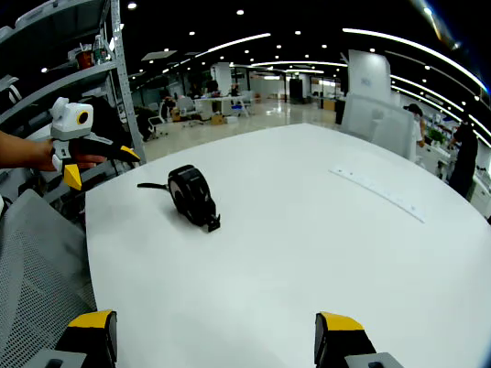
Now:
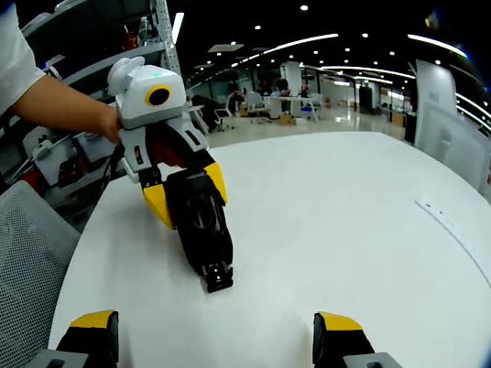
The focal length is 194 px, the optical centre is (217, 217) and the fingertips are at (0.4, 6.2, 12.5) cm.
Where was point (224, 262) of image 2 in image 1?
[213, 223]
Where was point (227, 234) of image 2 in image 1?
[212, 203]
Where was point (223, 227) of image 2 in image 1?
[209, 198]
